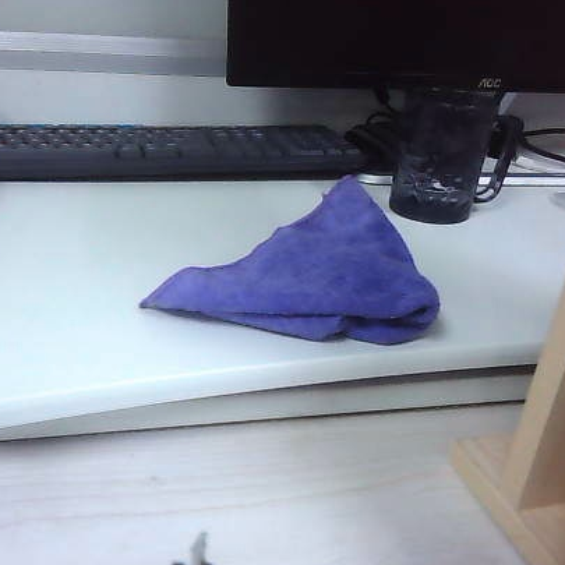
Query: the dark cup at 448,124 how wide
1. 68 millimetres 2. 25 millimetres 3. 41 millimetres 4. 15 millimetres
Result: 1
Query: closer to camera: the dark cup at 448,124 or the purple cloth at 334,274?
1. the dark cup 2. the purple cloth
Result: 2
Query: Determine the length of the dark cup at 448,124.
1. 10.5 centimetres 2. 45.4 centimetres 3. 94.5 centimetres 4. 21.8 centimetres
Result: 1
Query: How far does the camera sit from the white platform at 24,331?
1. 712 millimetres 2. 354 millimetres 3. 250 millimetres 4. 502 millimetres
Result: 2
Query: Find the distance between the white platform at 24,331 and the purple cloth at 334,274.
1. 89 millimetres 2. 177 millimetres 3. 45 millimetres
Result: 2
